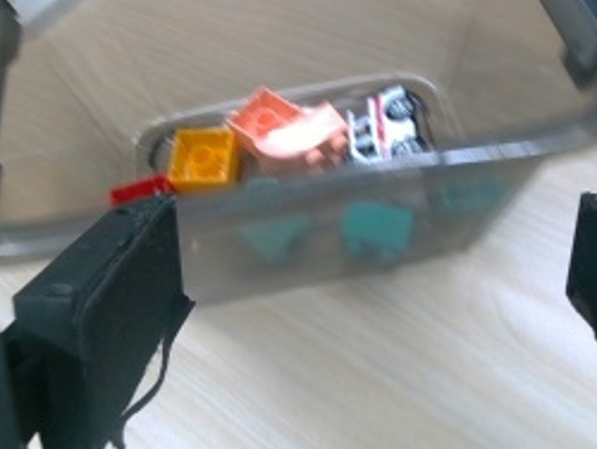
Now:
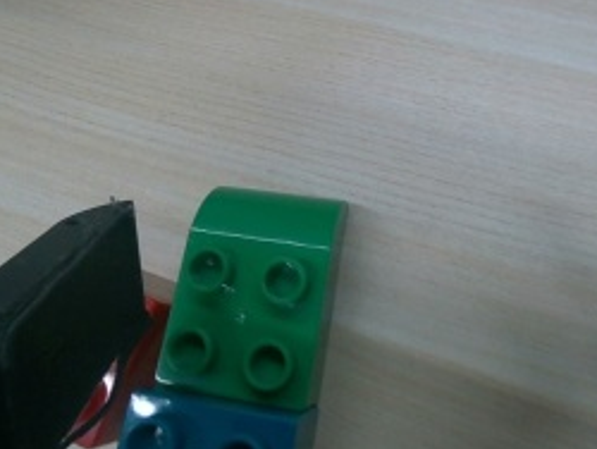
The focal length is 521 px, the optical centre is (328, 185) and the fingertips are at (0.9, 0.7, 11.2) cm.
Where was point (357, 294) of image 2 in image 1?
out of view
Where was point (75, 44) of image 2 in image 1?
[272, 379]
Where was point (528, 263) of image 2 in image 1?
out of view
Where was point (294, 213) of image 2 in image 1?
out of view
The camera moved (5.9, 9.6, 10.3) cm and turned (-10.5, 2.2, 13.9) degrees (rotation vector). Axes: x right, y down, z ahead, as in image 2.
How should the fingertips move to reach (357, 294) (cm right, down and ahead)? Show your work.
In image 1: out of view, so can't triangulate
Estimated depth ≈ 12.5 cm
Right of the camera = (x - centre x) * depth / focal length = (357 - 328) * 12.5 / 521 = 0.7 cm
Down from the camera = (y - centre y) * depth / focal length = (294 - 185) * 12.5 / 521 = 2.6 cm
Offset = (right, down, depth) - fingertips = (0.7, 2.6, 12.5) - (0.9, 0.7, 11.2) = (-0.2, 1.9, 1.3) cm
If I closed now, would that point be between the fingertips? no
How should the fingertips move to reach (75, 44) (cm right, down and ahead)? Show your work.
In image 1: (272, 379)
Lens distortion: small
With the camera's turn undone = (272, 379) rotated by (10.5, -2.2, -13.9) degrees = (290, 287)
Parallax in y = 287 - 44 = 243 px
Pixels from centre = 287 - 185 = 102 px
Depth = (focal length * move down - pixels from centre * move ahead) / parallax = (521 * 9.6 - 102 * 10.3) / 243 = (5001.6 - 1050.6) / 243 = 3951 / 243 = 16.3 cm
Right of the camera = (x - centre x) * depth / focal length = (75 - 328) * 16.3 / 521 = -7.9 cm
Down from the camera = (y - centre y) * depth / focal length = (44 - 185) * 16.3 / 521 = -4.4 cm
Offset = (right, down, depth) - fingertips = (-7.9, -4.4, 16.3) - (0.9, 0.7, 11.2) = (-8.8, -5.1, 5.1) cm
If I closed now, would that point be between the fingertips? no
